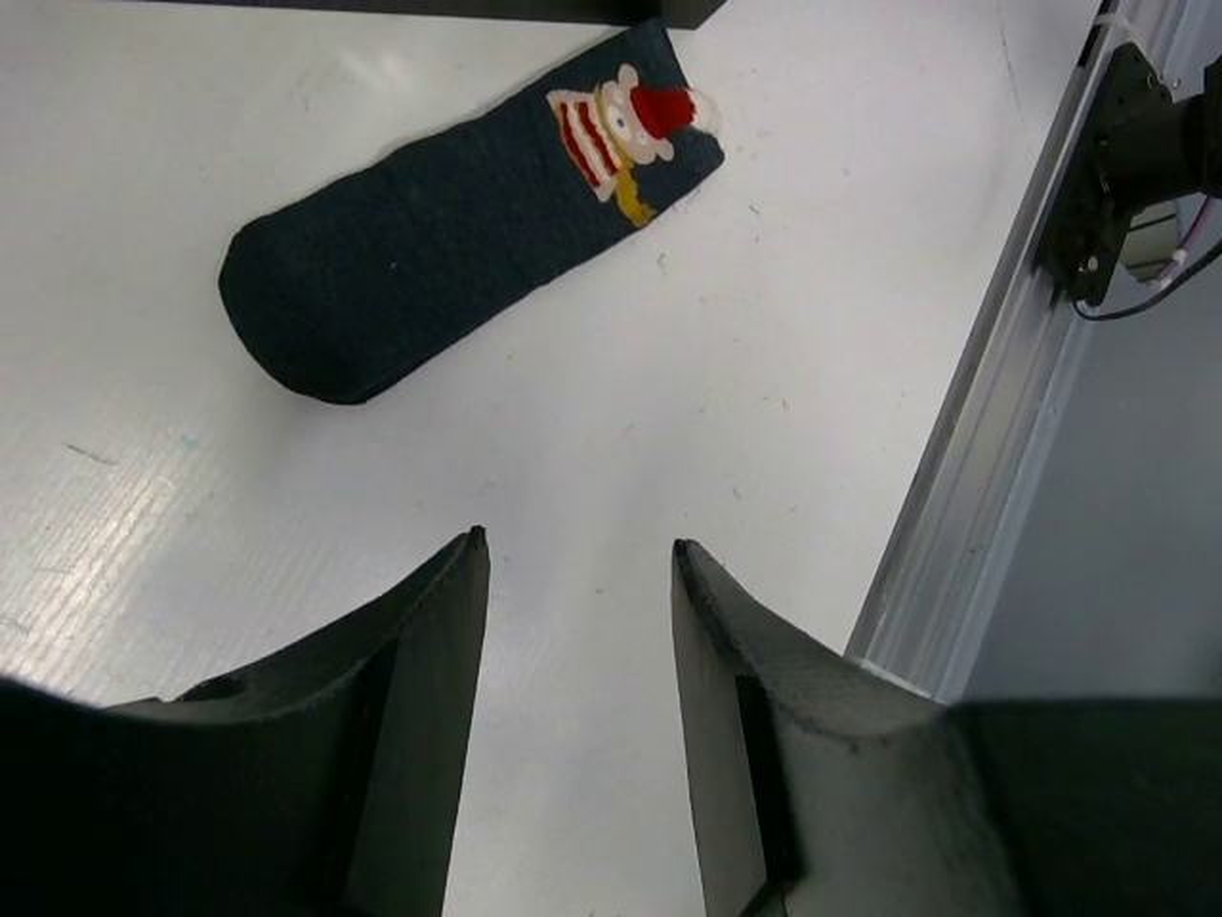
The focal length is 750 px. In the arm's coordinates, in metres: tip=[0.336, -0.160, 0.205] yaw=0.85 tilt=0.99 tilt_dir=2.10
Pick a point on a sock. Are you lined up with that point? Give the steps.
Sock: pixel (350, 285)
Where the gripper would land, going straight down: (404, 514)
Offset right in the picture ~ -0.026 m
Offset up in the picture ~ 0.095 m
Picture right, in the arm's axes = (cos(yaw), sin(yaw)) = (cos(0.85), sin(0.85)) = (0.660, 0.751)
Picture up, in the arm's axes = (-sin(yaw), cos(yaw)) = (-0.751, 0.660)
Move = offset right * picture right + offset up * picture up = -0.026 * (0.660, 0.751) + 0.095 * (-0.751, 0.660) = (-0.089, 0.043) m
Goal = tip + move = (0.336, -0.160) + (-0.089, 0.043) = (0.247, -0.117) m
Distance to move = sqrt((-0.089)**2 + 0.043**2) = 0.099 m
Lined up (within 0.02 m)? 0.099 >= 0.02, so no
